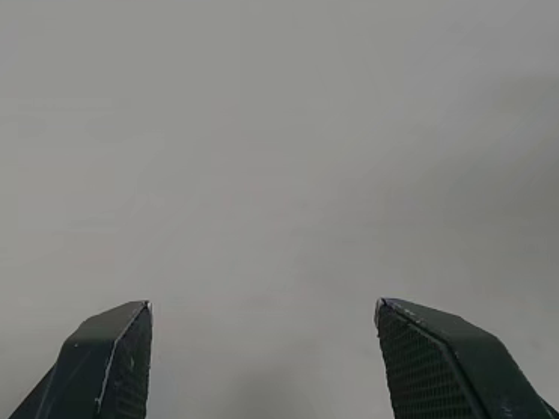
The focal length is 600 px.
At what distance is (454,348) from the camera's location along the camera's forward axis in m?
0.076

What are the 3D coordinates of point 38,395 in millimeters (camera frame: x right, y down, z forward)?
(-29, 22, 66)

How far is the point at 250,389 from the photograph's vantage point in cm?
11.6

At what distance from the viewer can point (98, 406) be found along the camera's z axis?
0.209 ft

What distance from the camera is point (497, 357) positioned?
0.248 feet

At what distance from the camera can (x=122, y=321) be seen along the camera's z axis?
0.083m

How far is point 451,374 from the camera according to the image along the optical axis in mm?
73

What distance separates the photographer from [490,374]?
0.237ft

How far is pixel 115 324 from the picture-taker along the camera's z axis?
0.081 m

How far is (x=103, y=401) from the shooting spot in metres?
0.065

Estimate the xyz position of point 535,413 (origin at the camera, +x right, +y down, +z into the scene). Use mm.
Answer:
(28, 23, 67)
